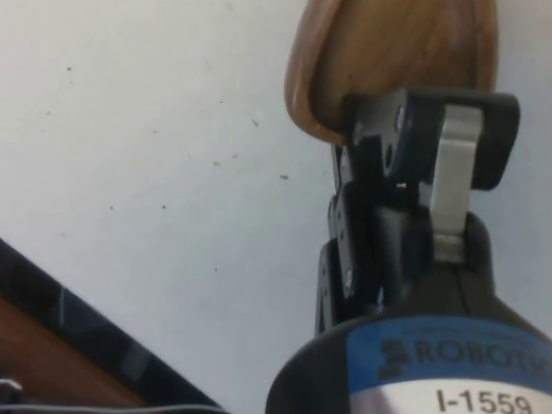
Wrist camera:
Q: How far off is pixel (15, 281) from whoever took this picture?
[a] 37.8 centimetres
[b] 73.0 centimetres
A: [b] 73.0 centimetres
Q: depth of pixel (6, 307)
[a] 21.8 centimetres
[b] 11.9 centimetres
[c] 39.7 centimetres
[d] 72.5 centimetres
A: [d] 72.5 centimetres
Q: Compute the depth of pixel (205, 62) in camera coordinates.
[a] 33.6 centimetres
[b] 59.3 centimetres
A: [a] 33.6 centimetres
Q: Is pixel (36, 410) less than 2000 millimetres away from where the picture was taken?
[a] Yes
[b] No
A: [a] Yes
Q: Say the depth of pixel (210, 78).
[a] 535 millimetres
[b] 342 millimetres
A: [b] 342 millimetres
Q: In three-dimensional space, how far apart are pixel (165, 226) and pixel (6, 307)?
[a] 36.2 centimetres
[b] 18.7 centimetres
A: [a] 36.2 centimetres
